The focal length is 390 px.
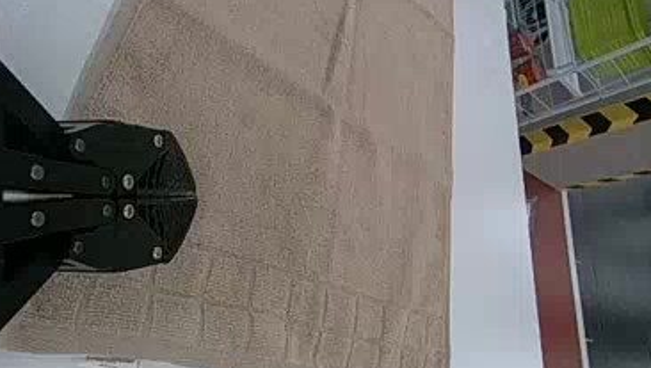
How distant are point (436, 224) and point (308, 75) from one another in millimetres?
189

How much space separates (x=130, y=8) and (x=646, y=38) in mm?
1539

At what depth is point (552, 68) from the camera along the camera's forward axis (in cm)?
180.0

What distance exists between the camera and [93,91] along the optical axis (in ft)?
0.68

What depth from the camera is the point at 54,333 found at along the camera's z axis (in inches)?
6.82

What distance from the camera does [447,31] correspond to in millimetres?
483

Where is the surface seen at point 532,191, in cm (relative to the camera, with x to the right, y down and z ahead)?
(134.1, 4.7, 248.6)

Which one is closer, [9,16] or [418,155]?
[9,16]

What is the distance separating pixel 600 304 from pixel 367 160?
130.19 inches

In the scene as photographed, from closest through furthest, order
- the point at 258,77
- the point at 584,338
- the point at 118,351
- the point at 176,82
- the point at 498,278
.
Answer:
the point at 118,351, the point at 176,82, the point at 258,77, the point at 498,278, the point at 584,338

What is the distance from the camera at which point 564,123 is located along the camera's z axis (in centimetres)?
202.7

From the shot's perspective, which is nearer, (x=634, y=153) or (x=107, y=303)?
(x=107, y=303)

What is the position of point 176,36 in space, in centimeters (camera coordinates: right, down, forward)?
(-9.3, -9.2, 24.2)

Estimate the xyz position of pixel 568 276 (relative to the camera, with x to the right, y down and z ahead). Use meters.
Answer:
(1.622, 0.619, 2.543)

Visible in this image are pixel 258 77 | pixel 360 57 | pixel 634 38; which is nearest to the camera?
pixel 258 77

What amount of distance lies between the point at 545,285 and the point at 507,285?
86.94 inches

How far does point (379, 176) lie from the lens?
1.118ft

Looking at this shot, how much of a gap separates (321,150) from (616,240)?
13.346 feet

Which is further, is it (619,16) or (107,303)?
(619,16)

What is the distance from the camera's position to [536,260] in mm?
2301

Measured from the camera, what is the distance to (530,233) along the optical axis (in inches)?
91.55

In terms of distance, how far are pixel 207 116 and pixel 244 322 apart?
5.09 inches

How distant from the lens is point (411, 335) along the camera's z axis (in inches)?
12.69
